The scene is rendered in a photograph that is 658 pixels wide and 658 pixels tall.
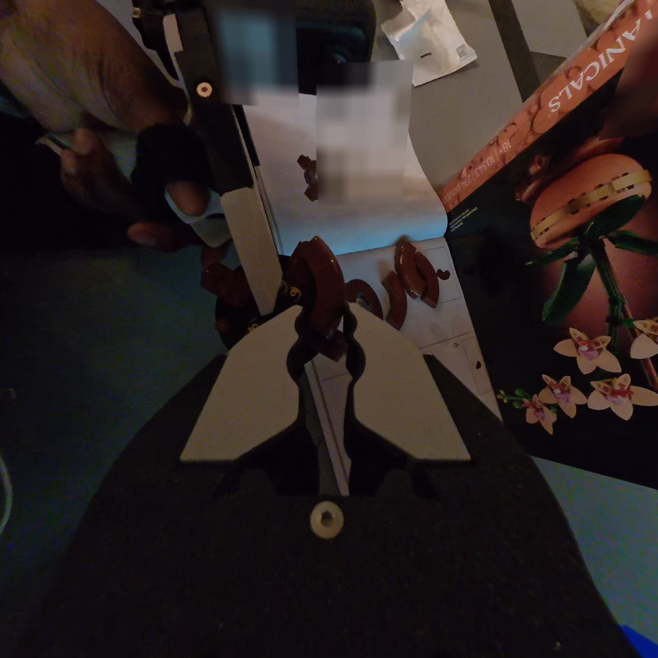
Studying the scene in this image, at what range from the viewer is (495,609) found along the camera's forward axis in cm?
4.0

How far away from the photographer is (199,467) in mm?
62

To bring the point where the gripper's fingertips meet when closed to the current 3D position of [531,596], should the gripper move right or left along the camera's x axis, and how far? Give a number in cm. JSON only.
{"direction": "right", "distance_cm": 3.1}

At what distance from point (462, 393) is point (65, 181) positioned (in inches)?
7.93

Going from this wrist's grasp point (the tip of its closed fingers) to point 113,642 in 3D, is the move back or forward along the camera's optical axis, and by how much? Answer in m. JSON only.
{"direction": "back", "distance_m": 0.106}

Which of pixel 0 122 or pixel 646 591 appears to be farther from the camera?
pixel 646 591

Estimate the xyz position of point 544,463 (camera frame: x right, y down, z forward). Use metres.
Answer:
(0.212, 0.132, 0.271)

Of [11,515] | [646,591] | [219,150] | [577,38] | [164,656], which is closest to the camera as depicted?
[164,656]

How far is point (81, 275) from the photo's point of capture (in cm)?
18.7

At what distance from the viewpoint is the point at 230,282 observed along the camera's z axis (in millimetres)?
144

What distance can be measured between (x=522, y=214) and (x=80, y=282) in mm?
320

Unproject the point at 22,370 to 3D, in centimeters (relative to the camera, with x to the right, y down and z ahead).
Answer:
(-18.9, 2.5, 17.0)

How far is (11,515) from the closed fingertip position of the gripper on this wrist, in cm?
21.5

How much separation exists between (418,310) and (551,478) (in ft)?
0.693

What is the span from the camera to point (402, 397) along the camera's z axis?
0.078 m

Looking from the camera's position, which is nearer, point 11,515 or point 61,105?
point 61,105

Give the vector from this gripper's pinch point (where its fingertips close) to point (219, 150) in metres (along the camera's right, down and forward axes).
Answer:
(-0.044, -0.063, -0.029)

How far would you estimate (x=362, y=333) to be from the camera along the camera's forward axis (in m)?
0.104

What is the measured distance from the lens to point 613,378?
0.176 m

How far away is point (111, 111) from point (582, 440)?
342 mm

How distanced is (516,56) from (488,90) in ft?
0.310

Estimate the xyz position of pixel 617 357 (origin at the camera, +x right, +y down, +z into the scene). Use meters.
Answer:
(0.180, 0.018, 0.172)

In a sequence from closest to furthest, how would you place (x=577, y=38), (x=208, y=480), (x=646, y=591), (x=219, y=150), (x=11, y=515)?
1. (x=208, y=480)
2. (x=219, y=150)
3. (x=11, y=515)
4. (x=646, y=591)
5. (x=577, y=38)

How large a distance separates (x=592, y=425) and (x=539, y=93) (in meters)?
0.230

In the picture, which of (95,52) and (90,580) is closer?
(90,580)

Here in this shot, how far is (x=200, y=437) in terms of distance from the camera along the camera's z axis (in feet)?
0.220

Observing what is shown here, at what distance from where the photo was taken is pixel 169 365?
0.634 ft
